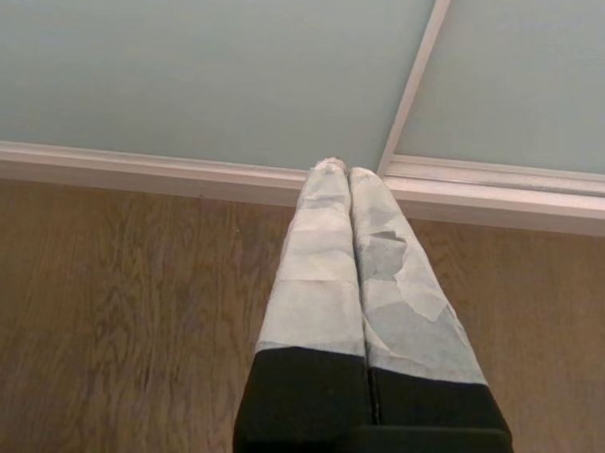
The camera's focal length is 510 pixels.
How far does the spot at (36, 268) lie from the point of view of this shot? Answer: Around 706 mm.
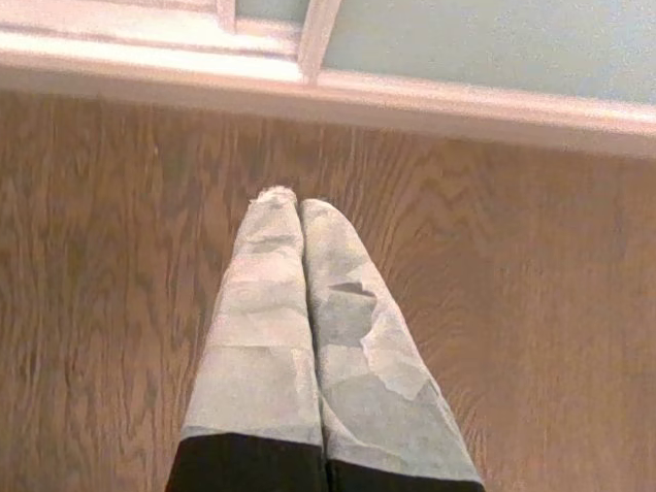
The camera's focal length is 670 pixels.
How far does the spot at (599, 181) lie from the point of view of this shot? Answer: Around 700 mm.
